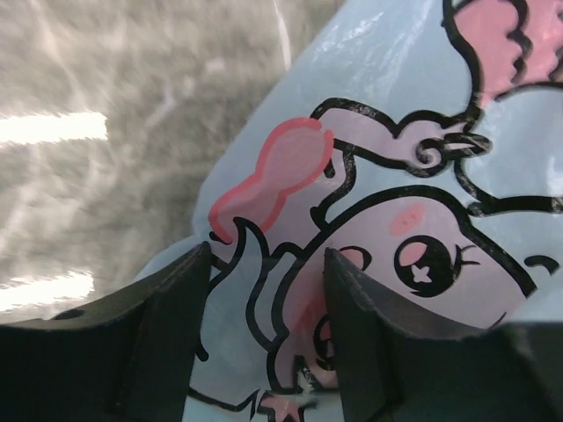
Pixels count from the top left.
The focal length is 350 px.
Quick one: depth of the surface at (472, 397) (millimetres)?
~41 mm.

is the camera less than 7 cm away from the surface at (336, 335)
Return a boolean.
False

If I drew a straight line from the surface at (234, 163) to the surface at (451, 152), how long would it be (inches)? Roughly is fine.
~4 in.

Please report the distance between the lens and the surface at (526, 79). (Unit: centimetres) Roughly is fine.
~14 cm.

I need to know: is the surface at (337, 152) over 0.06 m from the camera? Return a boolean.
True

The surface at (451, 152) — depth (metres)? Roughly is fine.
~0.15 m.

